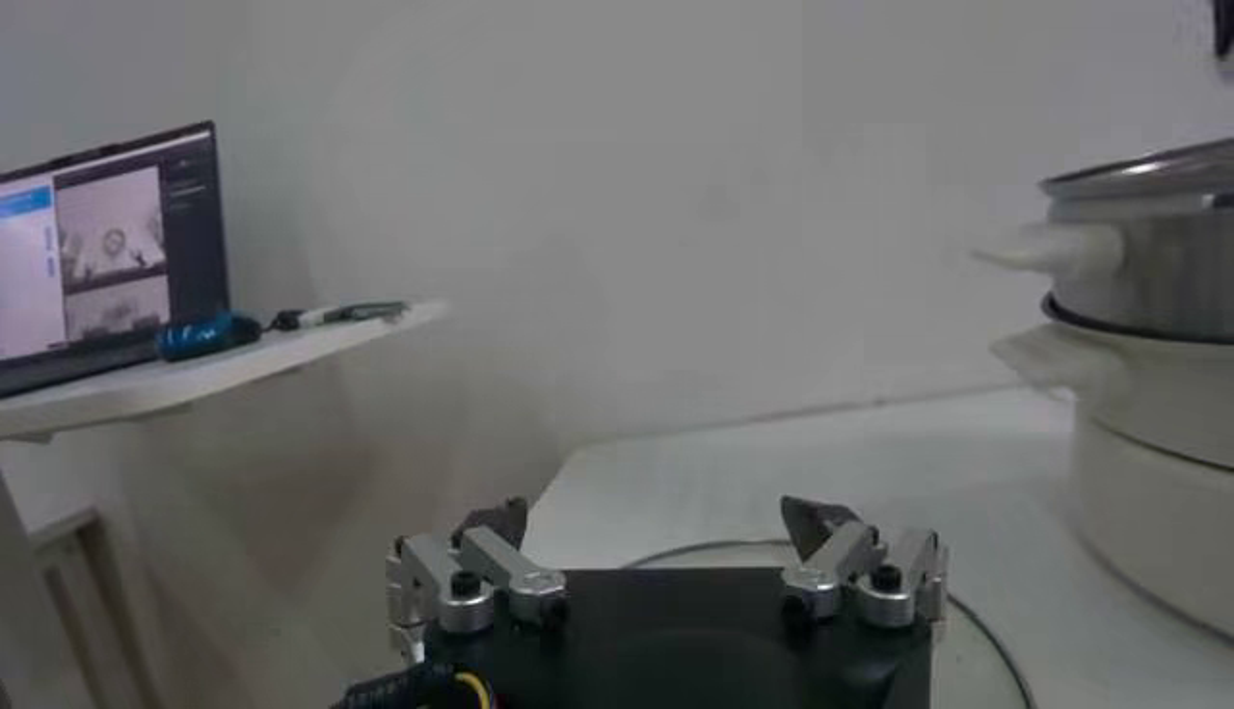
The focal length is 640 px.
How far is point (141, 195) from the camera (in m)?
0.73
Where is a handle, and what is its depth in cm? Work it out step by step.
Pixel: (1073, 251)
Opposite edges: (970, 251), (1123, 251)
Apparent size = 1123 − 970 = 153 px
Physical size ≈ 7.8 cm
Depth = focal length × physical size ÷ apparent size = 640 × 7.8 ÷ 153 = 32.6 cm
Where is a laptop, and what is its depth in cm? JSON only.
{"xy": [112, 257], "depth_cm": 73.0}
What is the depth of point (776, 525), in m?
0.48
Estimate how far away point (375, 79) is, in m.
0.74
